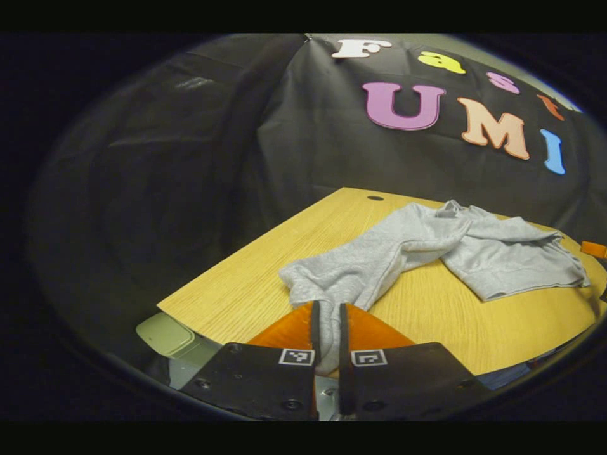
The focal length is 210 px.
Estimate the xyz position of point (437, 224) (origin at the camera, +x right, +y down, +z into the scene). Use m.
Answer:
(0.233, -0.008, 0.299)

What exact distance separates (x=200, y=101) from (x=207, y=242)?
0.622 metres

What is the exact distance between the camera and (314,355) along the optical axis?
63 millimetres

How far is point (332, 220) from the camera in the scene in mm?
449

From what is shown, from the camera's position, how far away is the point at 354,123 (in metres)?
0.715

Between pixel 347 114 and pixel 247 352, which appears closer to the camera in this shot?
pixel 247 352

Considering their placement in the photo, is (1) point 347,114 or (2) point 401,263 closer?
(2) point 401,263

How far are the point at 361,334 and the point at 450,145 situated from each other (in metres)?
0.856

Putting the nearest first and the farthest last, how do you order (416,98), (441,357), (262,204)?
(441,357)
(416,98)
(262,204)

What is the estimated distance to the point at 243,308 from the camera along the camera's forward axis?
0.185 meters

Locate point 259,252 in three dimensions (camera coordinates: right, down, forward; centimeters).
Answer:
(-7.0, 4.4, 31.2)

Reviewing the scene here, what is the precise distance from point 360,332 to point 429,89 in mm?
963

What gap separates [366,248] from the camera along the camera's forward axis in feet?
0.824

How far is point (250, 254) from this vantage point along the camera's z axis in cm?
30.6

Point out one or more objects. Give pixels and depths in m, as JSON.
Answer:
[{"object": "garment", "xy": [499, 255], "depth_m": 0.224}, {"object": "counter", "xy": [245, 284], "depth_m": 0.226}]

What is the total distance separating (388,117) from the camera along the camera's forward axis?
65.3 cm

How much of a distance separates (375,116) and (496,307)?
0.826m

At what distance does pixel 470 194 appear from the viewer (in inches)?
24.24
